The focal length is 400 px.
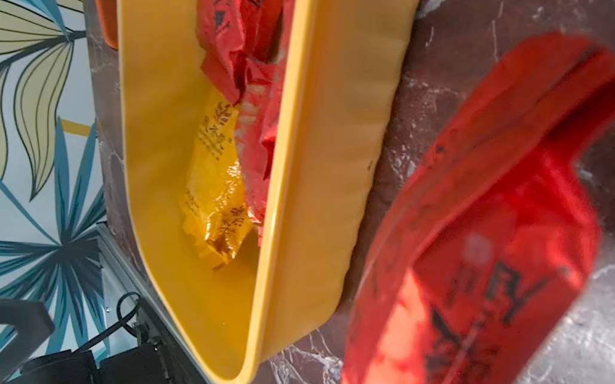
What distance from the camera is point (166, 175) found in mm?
290

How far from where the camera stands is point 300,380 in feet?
0.916

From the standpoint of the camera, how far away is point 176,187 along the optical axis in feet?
0.968

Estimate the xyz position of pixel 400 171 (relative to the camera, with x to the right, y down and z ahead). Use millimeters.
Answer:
(43, -9, 180)

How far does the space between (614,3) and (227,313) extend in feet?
0.766

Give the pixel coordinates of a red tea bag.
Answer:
(467, 263)

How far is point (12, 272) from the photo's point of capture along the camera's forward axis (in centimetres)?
67.4

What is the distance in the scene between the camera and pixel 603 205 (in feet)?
0.373

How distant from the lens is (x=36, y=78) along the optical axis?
0.620m

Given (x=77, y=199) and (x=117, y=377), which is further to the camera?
(x=77, y=199)

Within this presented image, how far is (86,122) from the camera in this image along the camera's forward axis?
2.196 feet

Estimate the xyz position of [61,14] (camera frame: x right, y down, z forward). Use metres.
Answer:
(-0.323, -0.221, 0.616)

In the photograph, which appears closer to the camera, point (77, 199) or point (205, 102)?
point (205, 102)

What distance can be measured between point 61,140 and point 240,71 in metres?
0.536

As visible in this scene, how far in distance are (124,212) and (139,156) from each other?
33.1 cm

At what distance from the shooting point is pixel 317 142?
141 millimetres

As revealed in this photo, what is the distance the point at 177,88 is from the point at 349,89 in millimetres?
160

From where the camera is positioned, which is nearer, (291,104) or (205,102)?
(291,104)
